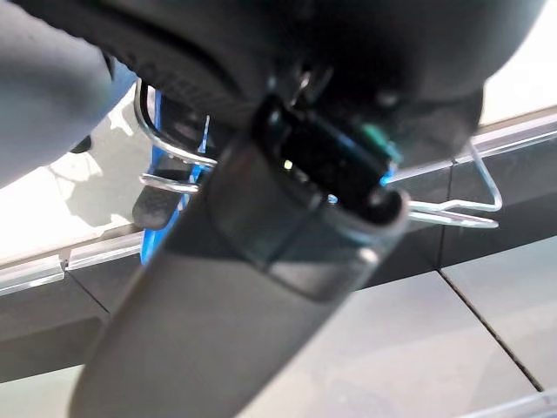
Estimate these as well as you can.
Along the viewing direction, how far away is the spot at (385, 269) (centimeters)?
From the viewpoint of this photo, the spot at (385, 269) is 59.1 cm away.
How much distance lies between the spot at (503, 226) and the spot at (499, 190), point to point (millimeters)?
The distance of the spot at (503, 226) from the spot at (499, 190) is about 103 mm.
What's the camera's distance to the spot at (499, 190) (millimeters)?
Along the camera's viewing axis, the spot at (499, 190) is 508 mm out.
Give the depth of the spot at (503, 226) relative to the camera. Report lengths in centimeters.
The estimated depth of the spot at (503, 226) from the camera is 56.1 cm.
